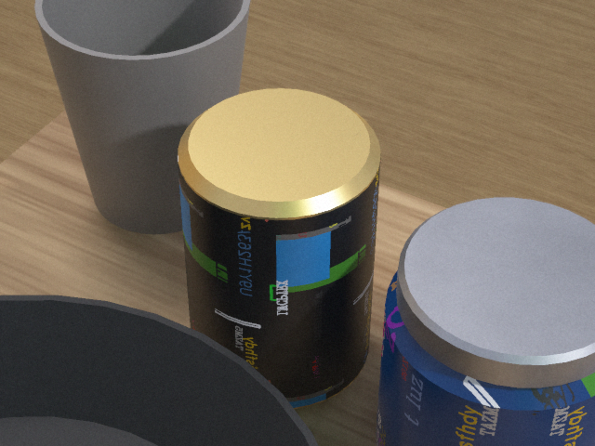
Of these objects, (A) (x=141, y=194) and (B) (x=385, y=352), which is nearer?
(B) (x=385, y=352)

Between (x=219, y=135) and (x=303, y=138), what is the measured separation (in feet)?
0.100

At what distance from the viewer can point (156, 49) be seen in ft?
1.962

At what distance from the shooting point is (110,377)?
0.493m

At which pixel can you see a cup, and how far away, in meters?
(140, 92), 0.518 meters

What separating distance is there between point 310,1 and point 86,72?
143.0 centimetres

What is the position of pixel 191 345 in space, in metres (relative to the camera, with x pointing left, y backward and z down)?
(0.040, -0.478, 0.046)

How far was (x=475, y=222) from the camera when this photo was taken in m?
0.446

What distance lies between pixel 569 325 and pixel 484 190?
119.3 centimetres

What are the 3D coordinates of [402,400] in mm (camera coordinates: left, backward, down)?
(-36, -440, 62)

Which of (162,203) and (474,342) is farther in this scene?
(162,203)

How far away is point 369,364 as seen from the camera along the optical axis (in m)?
0.527

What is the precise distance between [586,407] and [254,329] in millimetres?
127

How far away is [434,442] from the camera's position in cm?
43.5

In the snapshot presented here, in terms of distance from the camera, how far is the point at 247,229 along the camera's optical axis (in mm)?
441

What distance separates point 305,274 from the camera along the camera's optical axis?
45.5 cm

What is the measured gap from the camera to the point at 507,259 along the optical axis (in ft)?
1.419

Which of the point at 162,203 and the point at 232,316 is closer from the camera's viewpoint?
the point at 232,316
